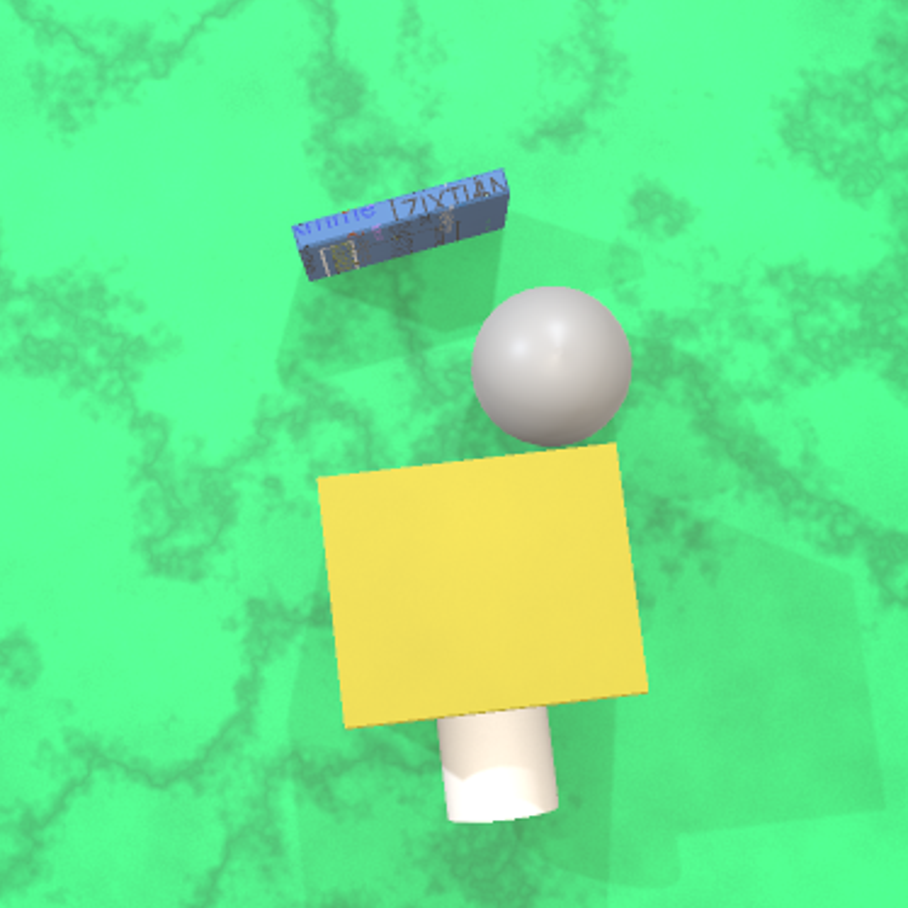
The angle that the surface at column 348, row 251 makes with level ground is 90 deg.
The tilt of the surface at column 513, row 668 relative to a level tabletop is 0 deg.
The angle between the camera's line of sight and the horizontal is 83 deg.
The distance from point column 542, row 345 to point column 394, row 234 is 5 cm.
